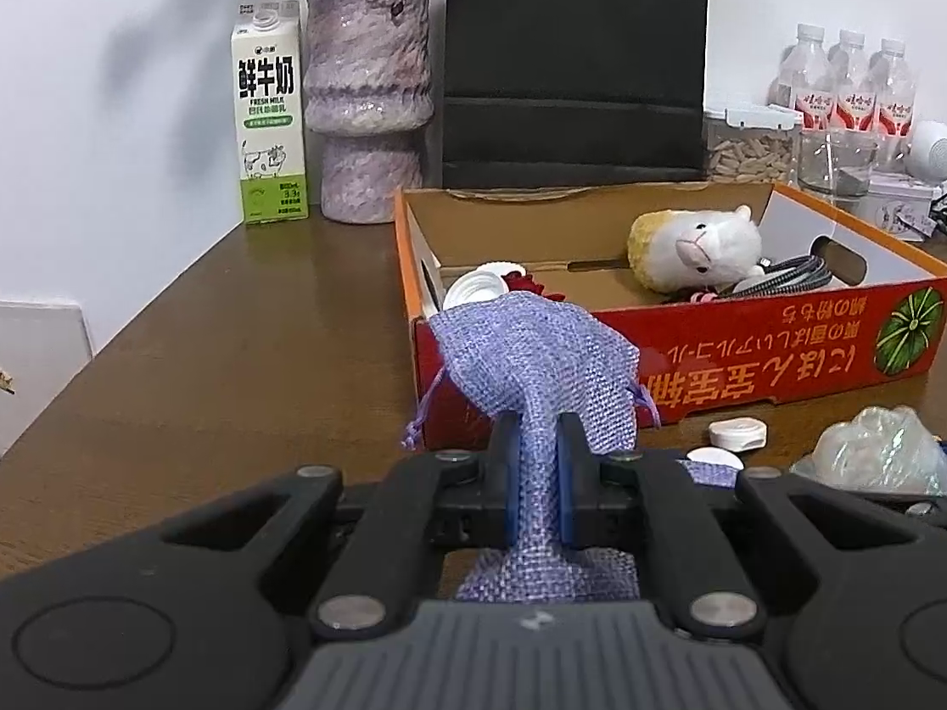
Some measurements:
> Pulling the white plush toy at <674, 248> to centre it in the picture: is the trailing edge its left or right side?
right
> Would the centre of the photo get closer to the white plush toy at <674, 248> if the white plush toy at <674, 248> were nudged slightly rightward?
no
